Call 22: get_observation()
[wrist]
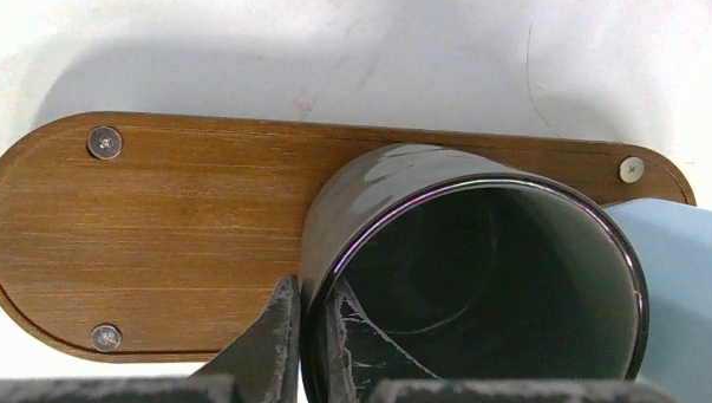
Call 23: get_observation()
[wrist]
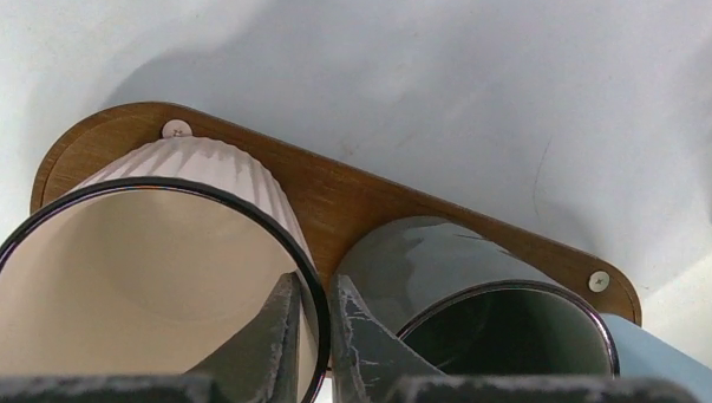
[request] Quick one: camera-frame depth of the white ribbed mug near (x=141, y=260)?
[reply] 0.207 m
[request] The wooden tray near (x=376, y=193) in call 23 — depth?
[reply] 0.229 m
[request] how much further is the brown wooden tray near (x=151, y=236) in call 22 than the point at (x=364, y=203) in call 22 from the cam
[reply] 0.059 m
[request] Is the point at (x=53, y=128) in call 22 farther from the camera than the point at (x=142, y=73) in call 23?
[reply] no
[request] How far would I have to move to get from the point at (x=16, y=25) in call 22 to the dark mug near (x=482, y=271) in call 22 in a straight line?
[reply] 0.201 m
